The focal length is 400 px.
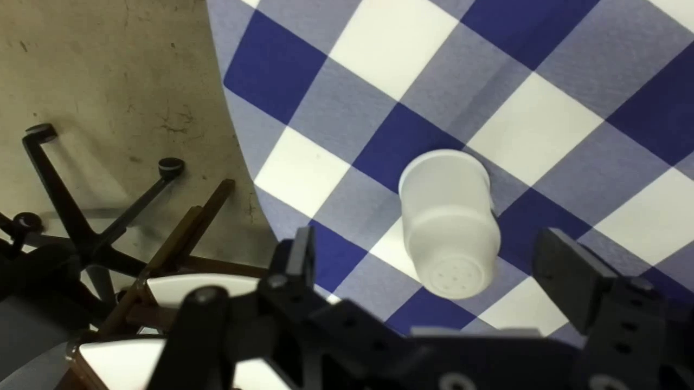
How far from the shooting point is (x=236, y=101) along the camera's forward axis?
216mm

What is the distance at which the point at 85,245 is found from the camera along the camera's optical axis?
110.1 cm

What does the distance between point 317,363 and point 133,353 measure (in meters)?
0.642

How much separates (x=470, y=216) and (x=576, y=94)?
0.086 m

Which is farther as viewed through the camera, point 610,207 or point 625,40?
point 610,207

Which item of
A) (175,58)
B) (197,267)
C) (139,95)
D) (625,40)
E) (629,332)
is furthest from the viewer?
(139,95)

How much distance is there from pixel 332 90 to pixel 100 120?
1.153 m

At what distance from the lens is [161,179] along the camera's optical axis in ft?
3.646

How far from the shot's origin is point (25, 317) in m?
0.742

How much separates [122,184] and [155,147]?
7.92 inches

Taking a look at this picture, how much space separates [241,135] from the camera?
22.5cm

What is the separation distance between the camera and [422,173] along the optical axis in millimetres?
200

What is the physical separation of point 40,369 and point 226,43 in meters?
0.788

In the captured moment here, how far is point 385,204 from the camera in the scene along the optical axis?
232mm

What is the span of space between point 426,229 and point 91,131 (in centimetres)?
125.3

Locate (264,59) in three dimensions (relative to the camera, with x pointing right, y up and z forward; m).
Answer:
(-0.042, 0.069, 0.202)

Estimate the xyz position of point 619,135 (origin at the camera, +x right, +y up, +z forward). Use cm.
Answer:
(13.3, 3.0, 19.4)

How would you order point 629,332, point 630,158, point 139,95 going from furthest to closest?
1. point 139,95
2. point 630,158
3. point 629,332

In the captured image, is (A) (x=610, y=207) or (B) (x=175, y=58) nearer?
(A) (x=610, y=207)

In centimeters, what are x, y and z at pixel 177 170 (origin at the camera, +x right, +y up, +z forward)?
(-48.1, 7.3, 112.4)

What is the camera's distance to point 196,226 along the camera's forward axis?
3.083 feet

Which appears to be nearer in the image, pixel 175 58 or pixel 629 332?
pixel 629 332

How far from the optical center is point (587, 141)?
0.198m
